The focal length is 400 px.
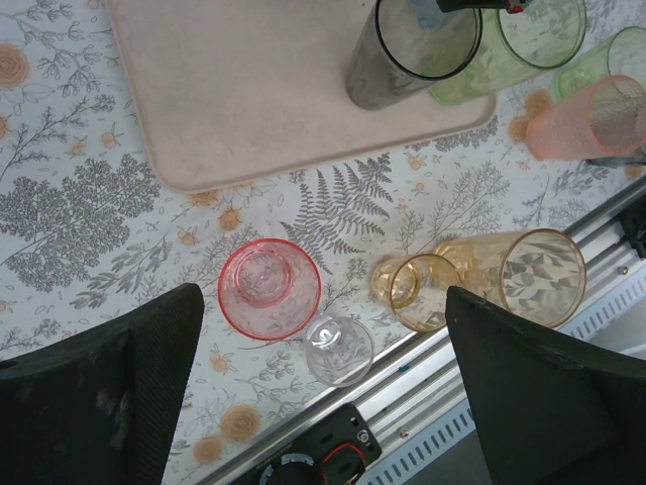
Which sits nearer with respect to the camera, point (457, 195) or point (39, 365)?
point (39, 365)

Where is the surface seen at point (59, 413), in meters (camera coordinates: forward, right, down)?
(0.069, -0.046, 0.030)

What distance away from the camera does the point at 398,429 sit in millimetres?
447

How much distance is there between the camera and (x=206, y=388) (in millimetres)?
401

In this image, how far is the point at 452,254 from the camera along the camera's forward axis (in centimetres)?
39.7

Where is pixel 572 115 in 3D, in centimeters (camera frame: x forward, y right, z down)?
(39.0, 25.3, -12.7)

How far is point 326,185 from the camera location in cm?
42.0

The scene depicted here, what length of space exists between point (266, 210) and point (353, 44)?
19.9 cm

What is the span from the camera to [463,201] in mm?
455

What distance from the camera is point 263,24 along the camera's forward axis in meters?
0.398

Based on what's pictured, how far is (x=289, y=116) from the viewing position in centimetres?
40.6

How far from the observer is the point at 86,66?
36.7 cm

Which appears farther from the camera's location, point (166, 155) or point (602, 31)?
point (602, 31)

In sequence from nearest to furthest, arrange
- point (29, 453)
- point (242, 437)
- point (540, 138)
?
point (29, 453) → point (242, 437) → point (540, 138)

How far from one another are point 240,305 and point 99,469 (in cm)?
31.0

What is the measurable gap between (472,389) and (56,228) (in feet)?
1.269

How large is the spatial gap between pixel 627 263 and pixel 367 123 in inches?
15.35
